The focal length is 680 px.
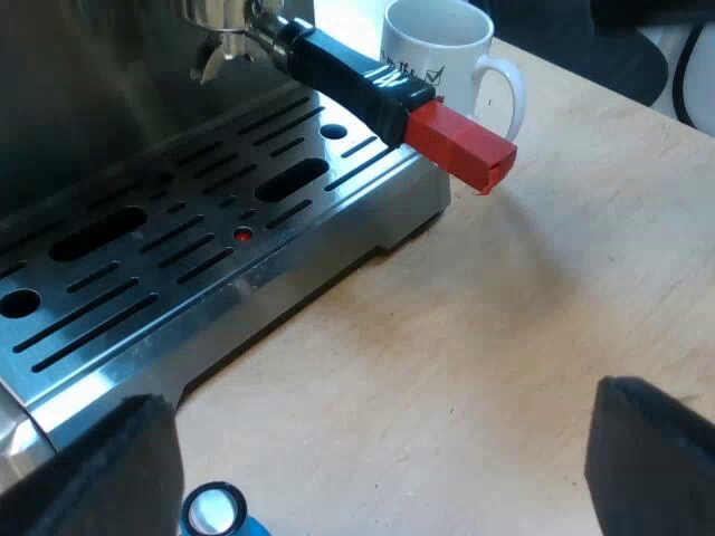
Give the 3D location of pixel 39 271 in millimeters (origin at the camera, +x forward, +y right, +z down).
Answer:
(345, -165, -7)

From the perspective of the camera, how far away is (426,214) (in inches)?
17.97

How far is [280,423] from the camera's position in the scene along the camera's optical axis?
14.26 inches

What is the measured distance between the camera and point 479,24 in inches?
20.04

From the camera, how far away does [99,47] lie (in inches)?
13.96

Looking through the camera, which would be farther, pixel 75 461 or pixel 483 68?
pixel 483 68

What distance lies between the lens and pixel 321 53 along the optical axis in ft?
1.033

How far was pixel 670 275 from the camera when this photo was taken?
472 millimetres

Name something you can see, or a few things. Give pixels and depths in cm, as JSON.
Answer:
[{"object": "blue tamper", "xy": [219, 510], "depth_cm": 25.6}, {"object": "espresso machine", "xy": [169, 247], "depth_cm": 36.5}]

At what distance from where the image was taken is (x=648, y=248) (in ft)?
1.605

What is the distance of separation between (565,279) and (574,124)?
196 mm

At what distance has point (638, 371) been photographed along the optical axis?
411mm

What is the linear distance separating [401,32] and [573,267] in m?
0.203

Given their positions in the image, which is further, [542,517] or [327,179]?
[327,179]

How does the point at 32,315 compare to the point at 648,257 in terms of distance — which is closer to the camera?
the point at 32,315

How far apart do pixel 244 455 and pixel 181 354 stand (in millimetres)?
62

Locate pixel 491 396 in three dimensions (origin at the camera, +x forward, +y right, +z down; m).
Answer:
(0.387, 0.071, 0.064)

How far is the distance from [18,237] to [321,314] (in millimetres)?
171
